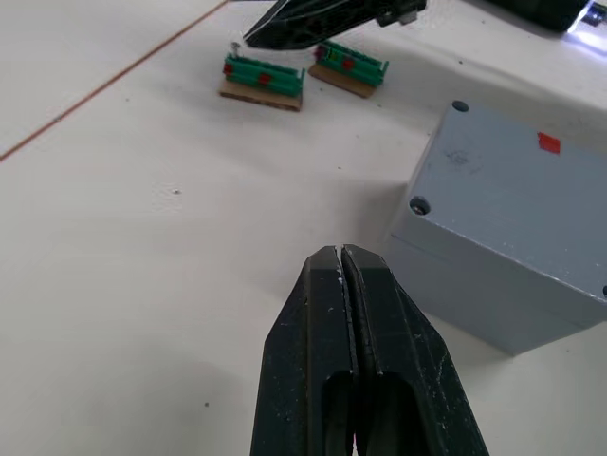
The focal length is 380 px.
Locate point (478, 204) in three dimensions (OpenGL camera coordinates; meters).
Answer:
(0.061, 0.008, -0.130)

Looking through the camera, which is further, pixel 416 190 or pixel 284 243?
pixel 284 243

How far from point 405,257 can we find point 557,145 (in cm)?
8.1

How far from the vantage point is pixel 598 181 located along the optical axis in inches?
5.67

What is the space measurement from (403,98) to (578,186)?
135 millimetres

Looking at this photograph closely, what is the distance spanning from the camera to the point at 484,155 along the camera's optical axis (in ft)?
0.476

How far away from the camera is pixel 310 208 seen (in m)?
0.190

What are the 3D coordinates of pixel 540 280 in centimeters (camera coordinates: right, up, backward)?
(7.7, -1.8, -12.1)

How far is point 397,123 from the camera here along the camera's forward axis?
0.771ft

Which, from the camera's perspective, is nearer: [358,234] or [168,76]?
[358,234]

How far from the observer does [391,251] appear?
5.70 inches

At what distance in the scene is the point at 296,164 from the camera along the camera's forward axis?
0.204m

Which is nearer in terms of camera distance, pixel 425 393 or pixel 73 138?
pixel 425 393

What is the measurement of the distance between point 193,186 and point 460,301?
0.135 metres

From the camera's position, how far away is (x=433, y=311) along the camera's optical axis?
16.4 centimetres

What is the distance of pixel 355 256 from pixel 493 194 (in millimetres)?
78

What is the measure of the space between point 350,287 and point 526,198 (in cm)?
9.5

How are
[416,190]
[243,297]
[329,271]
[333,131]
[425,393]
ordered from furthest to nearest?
[333,131] → [243,297] → [416,190] → [329,271] → [425,393]

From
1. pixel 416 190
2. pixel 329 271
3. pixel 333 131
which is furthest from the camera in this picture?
pixel 333 131

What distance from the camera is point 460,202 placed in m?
0.129

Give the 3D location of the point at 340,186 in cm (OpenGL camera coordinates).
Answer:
(1.9, 2.2, -20.0)

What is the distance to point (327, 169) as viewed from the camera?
20.5 cm

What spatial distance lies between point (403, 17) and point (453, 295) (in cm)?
14.1
